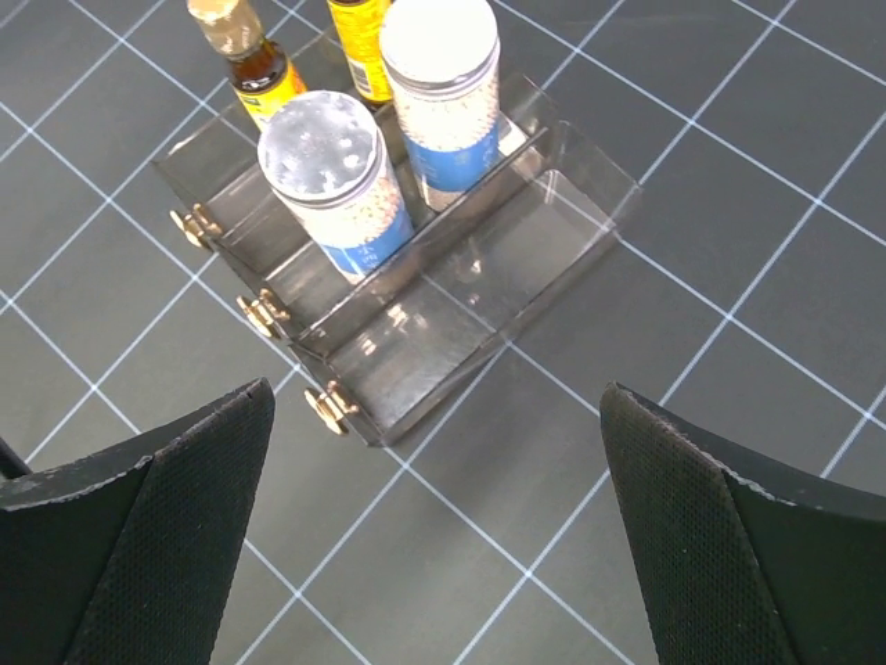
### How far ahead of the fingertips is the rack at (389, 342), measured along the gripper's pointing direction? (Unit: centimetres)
15.6 cm

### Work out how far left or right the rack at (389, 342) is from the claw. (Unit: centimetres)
left: 3.7 cm

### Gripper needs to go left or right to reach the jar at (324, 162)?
left

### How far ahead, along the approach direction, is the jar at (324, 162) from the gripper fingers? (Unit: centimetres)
13.6 cm

